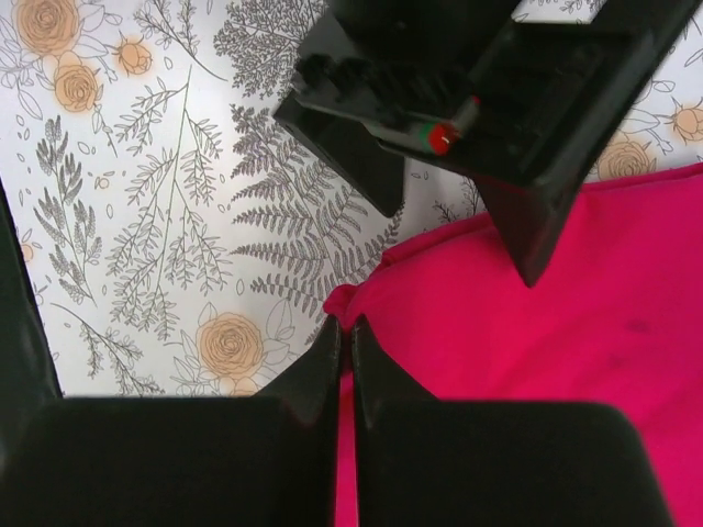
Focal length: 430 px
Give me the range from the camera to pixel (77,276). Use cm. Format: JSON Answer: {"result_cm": 25.8}
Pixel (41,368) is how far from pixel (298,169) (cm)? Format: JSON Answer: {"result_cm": 20.3}
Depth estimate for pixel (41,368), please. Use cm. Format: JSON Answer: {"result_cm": 26.5}
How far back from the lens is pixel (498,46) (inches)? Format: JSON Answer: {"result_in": 5.0}
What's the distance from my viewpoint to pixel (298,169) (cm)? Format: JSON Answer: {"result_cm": 24.0}
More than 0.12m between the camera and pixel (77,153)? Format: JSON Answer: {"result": true}
